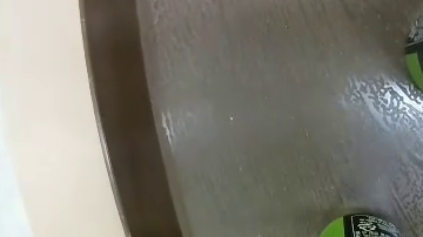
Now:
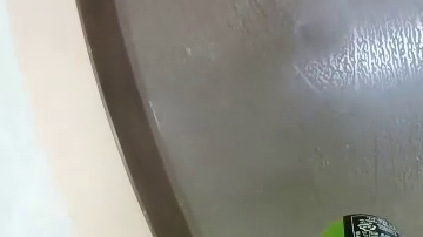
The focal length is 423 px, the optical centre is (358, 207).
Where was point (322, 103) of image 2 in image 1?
out of view
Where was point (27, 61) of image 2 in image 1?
[34, 197]
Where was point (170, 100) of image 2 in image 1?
out of view
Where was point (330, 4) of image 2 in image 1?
out of view
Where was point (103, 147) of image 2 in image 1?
out of view
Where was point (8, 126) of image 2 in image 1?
out of view
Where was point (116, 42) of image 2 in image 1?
[166, 216]
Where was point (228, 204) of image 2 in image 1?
out of view
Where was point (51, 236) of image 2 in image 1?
out of view
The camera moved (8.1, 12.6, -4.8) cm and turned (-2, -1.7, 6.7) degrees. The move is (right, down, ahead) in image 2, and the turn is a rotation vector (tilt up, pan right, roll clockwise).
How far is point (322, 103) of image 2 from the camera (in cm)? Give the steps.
Same point in image 1: out of view, so can't triangulate
Estimated depth: about 28.7 cm
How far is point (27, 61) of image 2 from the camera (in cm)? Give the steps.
Same point in image 1: (34, 197)
Lens distortion: too large to triangulate
Estimated depth: about 25.3 cm
